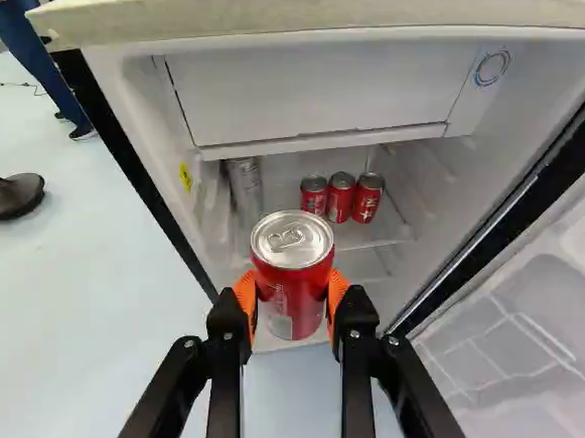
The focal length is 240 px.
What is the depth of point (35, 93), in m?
2.310
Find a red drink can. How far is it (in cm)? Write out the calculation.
Location: (293, 242)
Opposite edges: (256, 275), (328, 275)
Apparent size = 328 - 256 = 72 px
Physical size: about 3.9 cm
Distance from the camera = focal length * physical size / apparent size = 240 * 3.9 / 72 = 13.0 cm
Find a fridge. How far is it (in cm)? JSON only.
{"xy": [476, 117], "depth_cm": 32.2}
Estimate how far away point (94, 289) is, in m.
0.890
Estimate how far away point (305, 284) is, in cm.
12.6
